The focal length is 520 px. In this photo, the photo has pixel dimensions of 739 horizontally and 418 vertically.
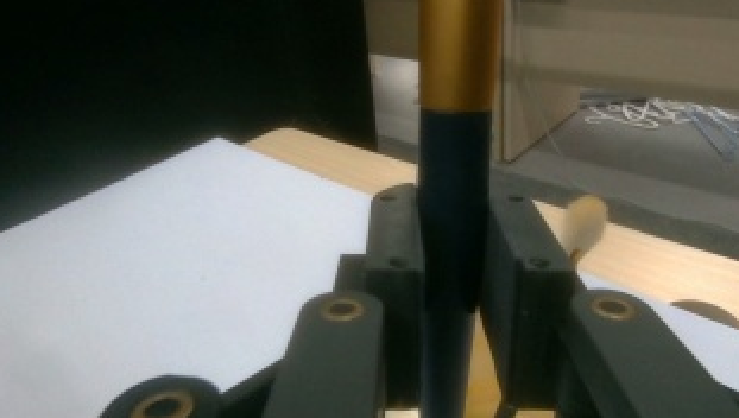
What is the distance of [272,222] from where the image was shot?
0.462 meters

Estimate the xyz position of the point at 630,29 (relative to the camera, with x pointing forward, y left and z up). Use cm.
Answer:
(123.8, -65.3, 44.9)

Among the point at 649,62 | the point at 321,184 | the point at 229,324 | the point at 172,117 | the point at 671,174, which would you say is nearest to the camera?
the point at 229,324

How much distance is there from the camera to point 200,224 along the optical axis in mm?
474

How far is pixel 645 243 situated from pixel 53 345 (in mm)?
439

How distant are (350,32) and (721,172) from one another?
1197 mm

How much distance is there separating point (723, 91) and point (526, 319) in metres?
1.436

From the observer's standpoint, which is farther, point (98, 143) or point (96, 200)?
point (98, 143)

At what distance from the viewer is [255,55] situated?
1154mm

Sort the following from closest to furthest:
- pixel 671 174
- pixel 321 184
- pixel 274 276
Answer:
pixel 274 276 < pixel 321 184 < pixel 671 174

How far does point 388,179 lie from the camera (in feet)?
1.762

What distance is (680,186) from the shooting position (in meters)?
1.480

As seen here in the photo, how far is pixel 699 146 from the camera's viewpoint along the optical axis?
1.647 meters

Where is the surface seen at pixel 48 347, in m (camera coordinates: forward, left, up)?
(0.364, 0.217, -0.094)

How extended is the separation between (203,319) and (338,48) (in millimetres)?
1022

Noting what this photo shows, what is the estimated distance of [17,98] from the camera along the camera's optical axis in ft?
2.617

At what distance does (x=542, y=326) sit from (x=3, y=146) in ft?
3.036

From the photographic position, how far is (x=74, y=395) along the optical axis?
12.81 inches

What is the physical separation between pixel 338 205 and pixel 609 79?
1.154m

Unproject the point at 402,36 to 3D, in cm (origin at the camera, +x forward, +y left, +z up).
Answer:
(172.6, -11.4, 58.3)

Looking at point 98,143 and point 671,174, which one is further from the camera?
point 671,174

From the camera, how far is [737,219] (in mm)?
1325

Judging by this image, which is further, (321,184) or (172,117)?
(172,117)
